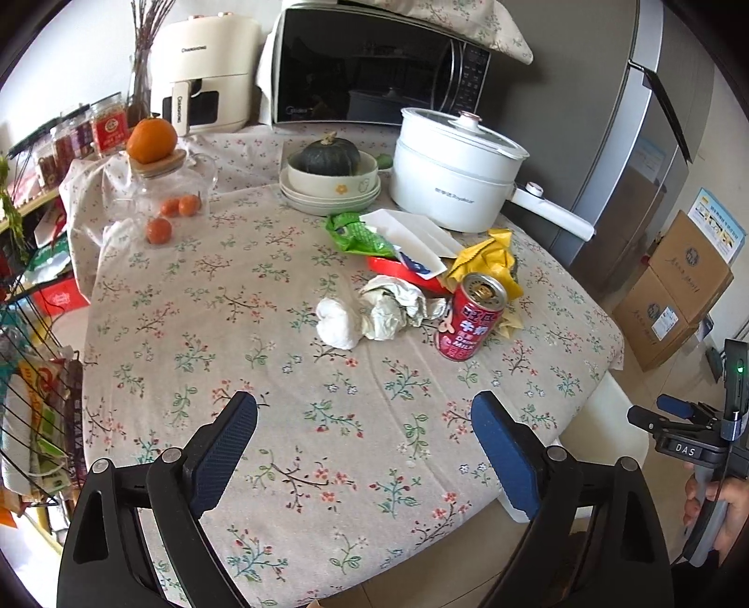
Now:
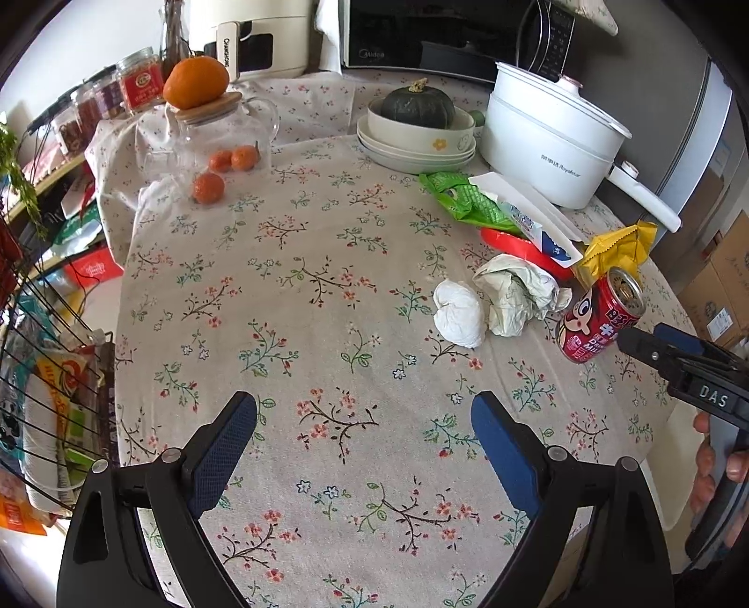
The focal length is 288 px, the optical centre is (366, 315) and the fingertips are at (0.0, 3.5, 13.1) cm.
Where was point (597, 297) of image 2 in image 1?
[455, 299]
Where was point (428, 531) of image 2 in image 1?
[309, 492]
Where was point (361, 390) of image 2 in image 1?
[258, 381]
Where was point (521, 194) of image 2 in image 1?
[401, 225]
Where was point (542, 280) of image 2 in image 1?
[409, 292]
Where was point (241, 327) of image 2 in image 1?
[177, 338]
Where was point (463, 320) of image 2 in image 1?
[335, 327]
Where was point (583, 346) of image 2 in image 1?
[453, 344]
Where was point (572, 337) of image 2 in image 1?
[443, 338]
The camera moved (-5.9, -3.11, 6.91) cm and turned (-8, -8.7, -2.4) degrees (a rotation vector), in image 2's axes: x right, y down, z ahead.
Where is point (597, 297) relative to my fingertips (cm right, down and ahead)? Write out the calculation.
In image 1: (455, 299)
Lens distortion: too large to triangulate
Depth by eye ~ 17.0 cm
Right of the camera ~ 18.0 cm
Down from the camera ~ -1.4 cm
From the fingertips = (right, down, depth) - fingertips = (18.0, -1.4, 17.0) - (0.0, 3.5, 13.1) = (18.0, -4.9, 3.9) cm
Between the fingers? no
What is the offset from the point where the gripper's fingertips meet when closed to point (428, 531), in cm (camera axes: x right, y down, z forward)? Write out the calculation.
In image 1: (309, 492)
Lens distortion: too large to triangulate
Depth by eye ~ 14.4 cm
Right of the camera ~ 4.0 cm
Down from the camera ~ 13.9 cm
From the fingertips = (right, down, depth) - fingertips = (4.0, 13.9, 14.4) - (0.0, 3.5, 13.1) = (4.0, 10.4, 1.3) cm
Between the fingers? no
